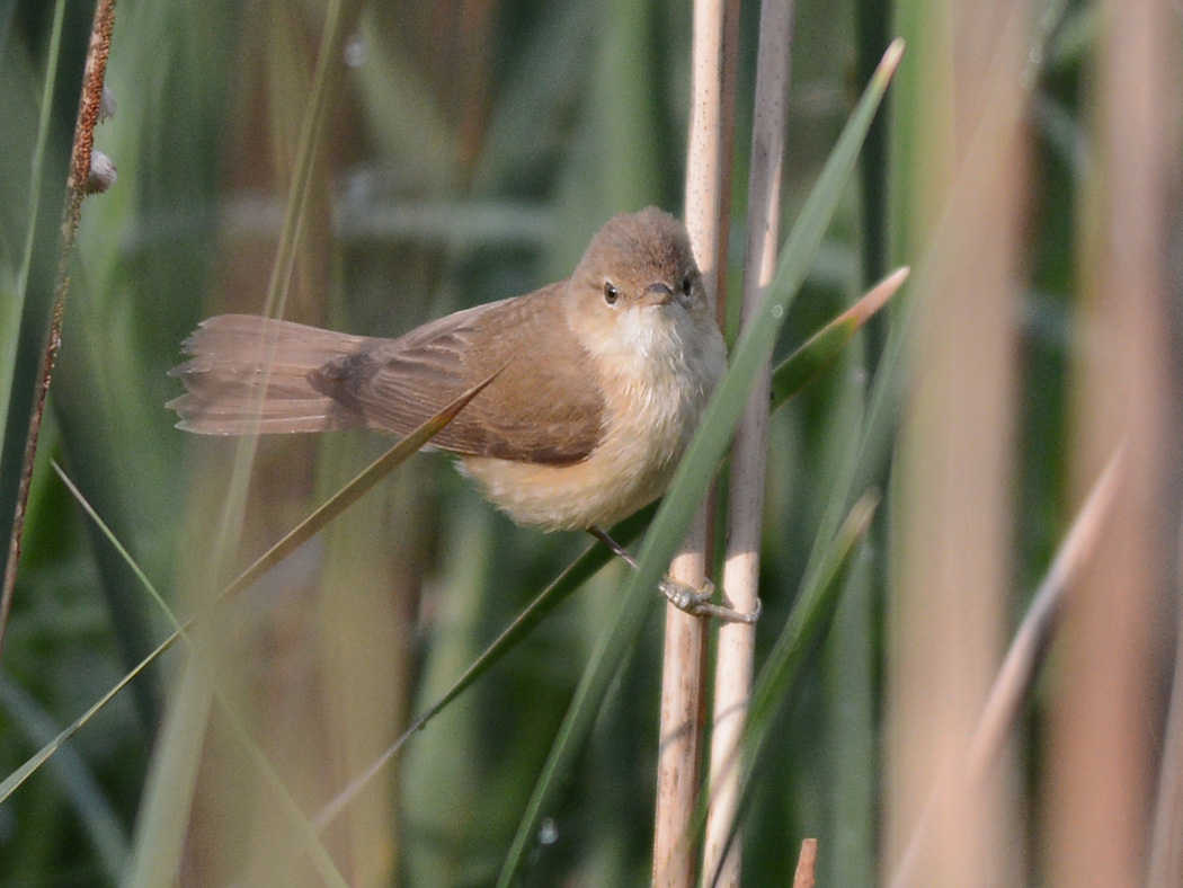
| which farther the small songbird at (542, 397) vs pixel (954, 337) | the small songbird at (542, 397) |
| distance from camera to pixel (214, 159) | 318 mm |
| depth at pixel (957, 51) | 244 mm |
| depth to pixel (984, 592) | 246 mm |
| distance from the small songbird at (542, 397) to pixel (984, 592) | 142 mm |
| real distance pixel (214, 159) to pixel (957, 51) | 139 mm |
